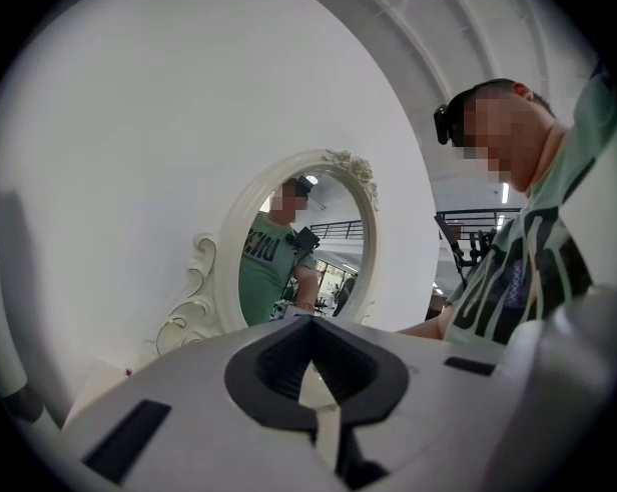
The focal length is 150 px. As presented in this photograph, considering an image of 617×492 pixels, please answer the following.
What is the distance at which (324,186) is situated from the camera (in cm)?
45.5

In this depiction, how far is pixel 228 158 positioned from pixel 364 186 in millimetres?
428

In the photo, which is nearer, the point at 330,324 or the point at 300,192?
the point at 330,324

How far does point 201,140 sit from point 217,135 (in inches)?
1.44

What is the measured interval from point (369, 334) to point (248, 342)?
0.07 metres

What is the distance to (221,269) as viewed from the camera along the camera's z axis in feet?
0.89

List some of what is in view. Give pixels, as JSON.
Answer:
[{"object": "mirror", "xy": [304, 251]}]

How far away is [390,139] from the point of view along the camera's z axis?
68.9cm

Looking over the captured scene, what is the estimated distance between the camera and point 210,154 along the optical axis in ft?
0.83

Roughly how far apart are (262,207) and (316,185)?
19.6cm

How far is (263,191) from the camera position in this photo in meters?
0.31

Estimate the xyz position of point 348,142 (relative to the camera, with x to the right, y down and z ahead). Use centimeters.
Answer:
(14.3, -37.6, 47.2)

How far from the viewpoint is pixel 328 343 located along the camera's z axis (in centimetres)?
8.5

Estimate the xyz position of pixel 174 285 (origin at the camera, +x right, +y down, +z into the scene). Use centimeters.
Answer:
(-26.1, 7.9, 23.5)

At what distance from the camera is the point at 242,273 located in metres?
0.31

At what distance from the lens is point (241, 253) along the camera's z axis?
292 millimetres

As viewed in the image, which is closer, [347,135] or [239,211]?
[239,211]

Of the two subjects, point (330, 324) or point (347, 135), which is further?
point (347, 135)
